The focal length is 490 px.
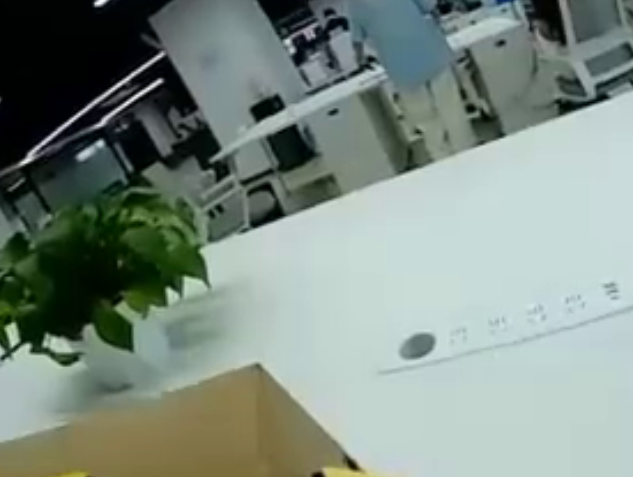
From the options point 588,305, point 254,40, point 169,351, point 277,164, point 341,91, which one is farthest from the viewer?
point 254,40

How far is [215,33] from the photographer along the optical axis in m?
5.317

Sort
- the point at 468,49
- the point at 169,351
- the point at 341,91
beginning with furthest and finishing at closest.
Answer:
the point at 341,91 > the point at 468,49 > the point at 169,351

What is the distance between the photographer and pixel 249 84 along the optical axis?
5.469 meters

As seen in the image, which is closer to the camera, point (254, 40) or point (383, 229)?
point (383, 229)

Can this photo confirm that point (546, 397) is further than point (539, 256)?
No

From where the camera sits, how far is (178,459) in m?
0.108

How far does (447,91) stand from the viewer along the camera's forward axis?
8.640 feet

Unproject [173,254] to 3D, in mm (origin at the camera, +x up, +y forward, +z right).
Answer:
(-23, 674, -203)

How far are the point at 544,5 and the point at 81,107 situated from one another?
5222 mm

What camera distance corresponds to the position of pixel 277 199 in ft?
14.131

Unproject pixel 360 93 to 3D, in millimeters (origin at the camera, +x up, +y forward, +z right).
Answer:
(936, 3073, 312)

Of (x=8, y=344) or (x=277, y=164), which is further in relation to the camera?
(x=277, y=164)

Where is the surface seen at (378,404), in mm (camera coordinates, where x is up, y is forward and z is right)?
(-153, 438, 63)

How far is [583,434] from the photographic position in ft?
0.984

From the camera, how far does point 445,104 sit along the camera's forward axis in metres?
2.669

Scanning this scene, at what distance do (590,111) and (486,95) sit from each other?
2104mm

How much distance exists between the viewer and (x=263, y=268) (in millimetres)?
897

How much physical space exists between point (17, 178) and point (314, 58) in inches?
154.96

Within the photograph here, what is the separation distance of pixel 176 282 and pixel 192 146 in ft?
17.349

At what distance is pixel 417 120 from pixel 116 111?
13.664ft

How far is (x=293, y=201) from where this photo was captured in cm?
430.4

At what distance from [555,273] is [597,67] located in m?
2.133
